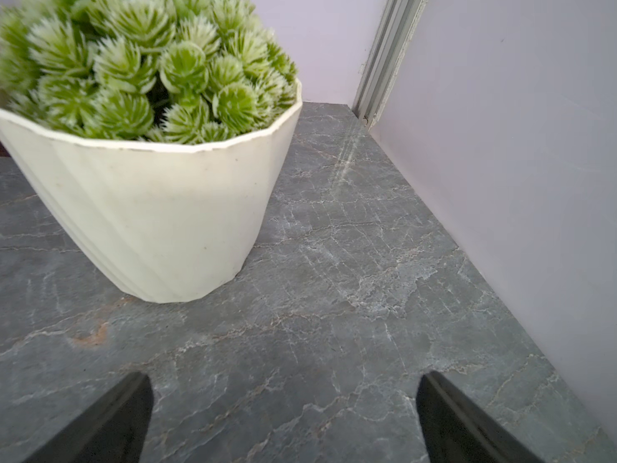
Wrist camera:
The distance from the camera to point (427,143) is 40.4 cm.
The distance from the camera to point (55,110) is 9.3 cm.
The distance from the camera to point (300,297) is 20.8 cm.
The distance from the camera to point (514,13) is 31.3 cm.
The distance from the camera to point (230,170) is 10.3 cm.
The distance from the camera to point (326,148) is 36.1 cm.
